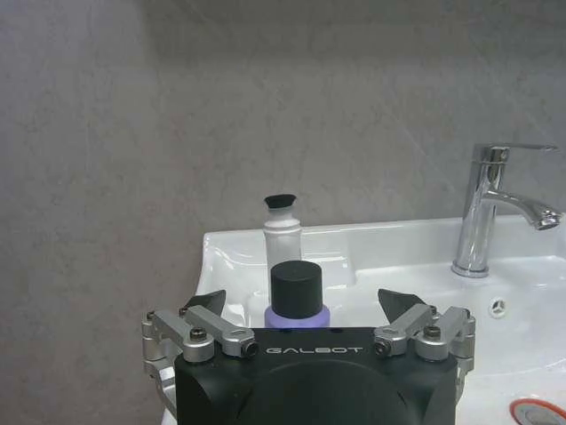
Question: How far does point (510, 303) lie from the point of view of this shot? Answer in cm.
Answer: It's about 46.6 cm away.

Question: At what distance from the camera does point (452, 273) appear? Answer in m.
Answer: 0.514 m or so.

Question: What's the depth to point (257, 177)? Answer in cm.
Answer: Somewhere near 51.0 cm.

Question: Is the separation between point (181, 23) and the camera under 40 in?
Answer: yes

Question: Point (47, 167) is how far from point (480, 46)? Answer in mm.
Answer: About 637 mm.

